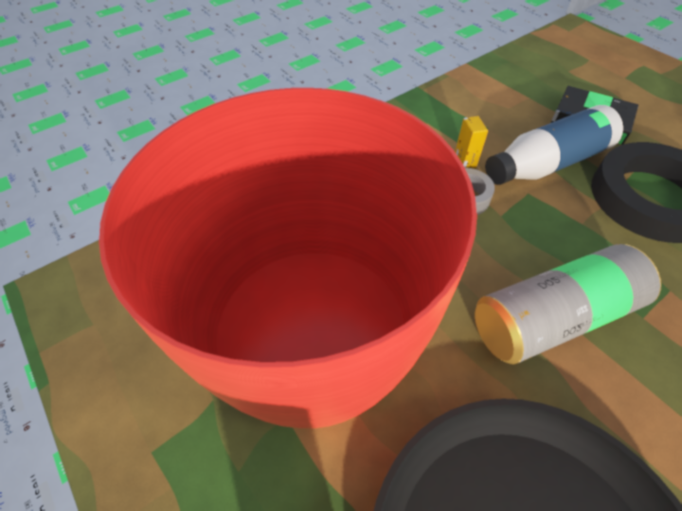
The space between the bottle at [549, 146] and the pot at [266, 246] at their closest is 15.0 centimeters.
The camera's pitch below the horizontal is 54°.
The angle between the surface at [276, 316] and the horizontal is 0°.
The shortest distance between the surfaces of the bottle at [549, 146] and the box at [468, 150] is 0.7 centimeters.
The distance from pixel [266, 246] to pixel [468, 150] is 21.9 centimeters.
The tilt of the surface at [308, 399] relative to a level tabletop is 87°.
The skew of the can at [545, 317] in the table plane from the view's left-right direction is 23°.
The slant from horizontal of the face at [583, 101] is 0°.
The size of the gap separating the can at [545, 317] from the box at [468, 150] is 14.2 centimeters.
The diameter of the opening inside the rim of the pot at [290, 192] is 18.6 centimeters.
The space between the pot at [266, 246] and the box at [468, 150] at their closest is 14.1 centimeters.
